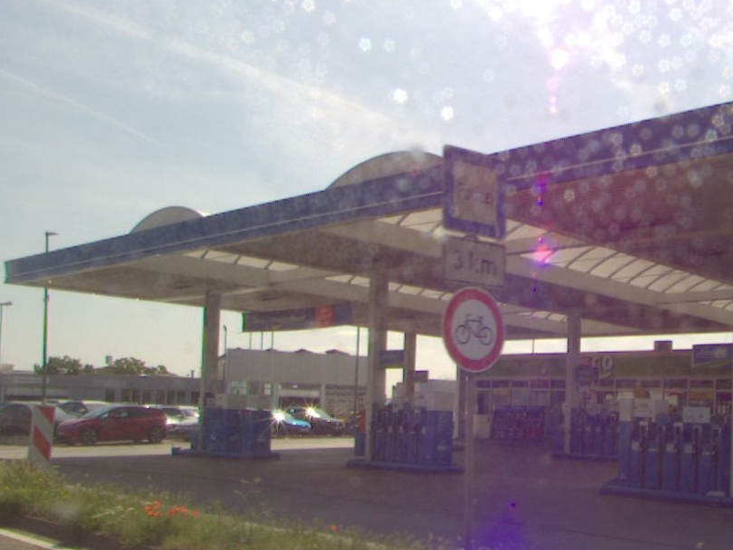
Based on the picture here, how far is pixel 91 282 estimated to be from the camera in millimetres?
29705

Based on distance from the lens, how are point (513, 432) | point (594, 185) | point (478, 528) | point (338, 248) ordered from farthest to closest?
point (513, 432), point (338, 248), point (594, 185), point (478, 528)

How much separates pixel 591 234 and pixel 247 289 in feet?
45.5

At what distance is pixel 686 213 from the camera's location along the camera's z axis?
50.4ft

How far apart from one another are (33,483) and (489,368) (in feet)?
23.0

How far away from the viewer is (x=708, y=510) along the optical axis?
1476 cm

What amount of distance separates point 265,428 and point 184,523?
19.4 metres

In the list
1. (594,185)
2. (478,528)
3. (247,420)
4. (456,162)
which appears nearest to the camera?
(456,162)

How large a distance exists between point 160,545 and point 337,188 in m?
11.1

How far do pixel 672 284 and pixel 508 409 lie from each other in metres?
13.4

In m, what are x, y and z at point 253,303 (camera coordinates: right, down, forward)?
(-3.89, 1.01, 33.05)

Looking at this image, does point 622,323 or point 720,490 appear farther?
point 622,323

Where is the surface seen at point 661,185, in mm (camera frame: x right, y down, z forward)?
(4676, -1390, 13822)

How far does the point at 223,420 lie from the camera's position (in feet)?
93.7

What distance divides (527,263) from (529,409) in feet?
54.5

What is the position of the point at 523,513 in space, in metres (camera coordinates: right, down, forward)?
(2.49, 3.64, 13.78)

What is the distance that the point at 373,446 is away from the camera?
909 inches

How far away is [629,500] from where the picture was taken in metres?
16.2

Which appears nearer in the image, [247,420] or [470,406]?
[247,420]

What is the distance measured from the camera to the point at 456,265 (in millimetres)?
21958

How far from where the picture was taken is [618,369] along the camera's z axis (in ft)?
117

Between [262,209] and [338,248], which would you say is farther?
[338,248]

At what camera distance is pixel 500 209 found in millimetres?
6839
